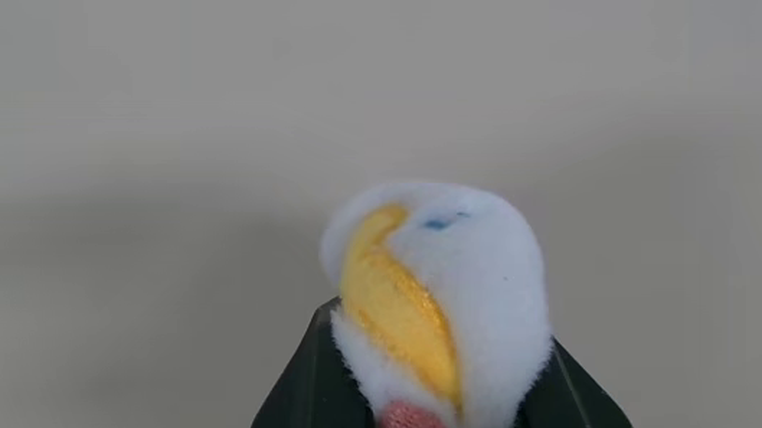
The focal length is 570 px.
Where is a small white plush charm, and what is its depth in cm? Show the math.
Location: (432, 265)
Edges: (367, 400), (539, 372)
Span in the image = sqrt((539 - 367)^2 + (400 - 372)^2) = 174 px
Physical span ≈ 2.1 cm
Depth = focal length * physical span / span in the image = 570 * 2.1 / 174 = 6.9 cm
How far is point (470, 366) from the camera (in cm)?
6.3
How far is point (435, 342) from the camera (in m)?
0.064
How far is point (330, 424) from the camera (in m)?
0.061
